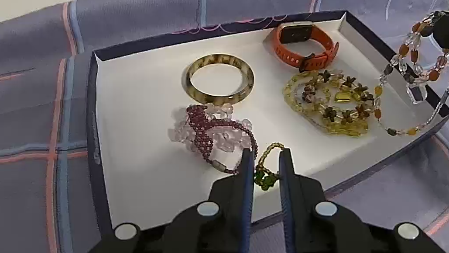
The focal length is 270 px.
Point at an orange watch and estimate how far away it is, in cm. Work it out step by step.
Location: (290, 32)
Opposite edges: (276, 28), (329, 63)
Apparent size = √((329 - 276)² + (63 - 28)²) = 64 px
True size ≈ 6.9 cm
Distance = focal length × true size / apparent size = 270 × 6.9 / 64 = 29.1 cm
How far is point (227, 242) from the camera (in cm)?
6.9
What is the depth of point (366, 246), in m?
0.061
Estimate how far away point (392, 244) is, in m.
0.064
